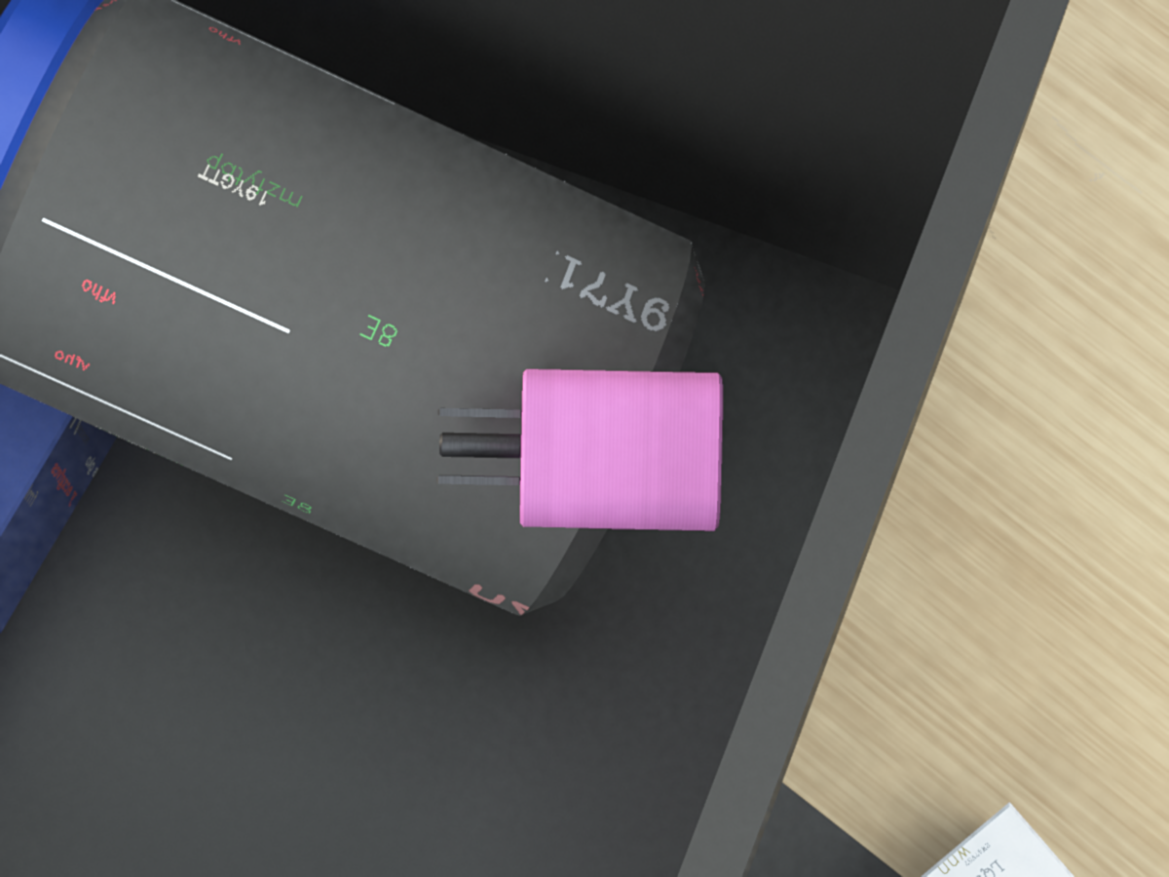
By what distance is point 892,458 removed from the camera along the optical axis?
0.473m

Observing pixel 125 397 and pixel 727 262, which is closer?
pixel 125 397

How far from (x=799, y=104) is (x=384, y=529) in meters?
0.124

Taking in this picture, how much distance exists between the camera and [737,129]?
0.609 m

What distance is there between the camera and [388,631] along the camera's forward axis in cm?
63.6

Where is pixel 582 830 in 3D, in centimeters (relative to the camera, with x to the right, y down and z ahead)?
(-0.1, 8.7, 62.3)

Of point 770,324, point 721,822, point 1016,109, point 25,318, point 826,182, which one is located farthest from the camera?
point 770,324

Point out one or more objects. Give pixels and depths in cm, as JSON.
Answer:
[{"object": "charger", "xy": [607, 449], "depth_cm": 51.7}]

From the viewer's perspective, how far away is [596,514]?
1.701 feet

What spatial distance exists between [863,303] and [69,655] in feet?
0.660

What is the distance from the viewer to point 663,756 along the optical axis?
627 millimetres

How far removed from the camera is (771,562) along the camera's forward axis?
0.641m

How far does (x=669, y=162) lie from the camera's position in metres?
0.641

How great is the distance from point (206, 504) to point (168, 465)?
0.043ft

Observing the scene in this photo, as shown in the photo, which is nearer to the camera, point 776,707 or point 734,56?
point 776,707

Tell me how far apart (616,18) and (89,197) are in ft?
0.383

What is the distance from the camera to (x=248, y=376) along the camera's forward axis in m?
0.550

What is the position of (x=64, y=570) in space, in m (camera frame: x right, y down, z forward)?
(-0.119, 0.030, 0.641)
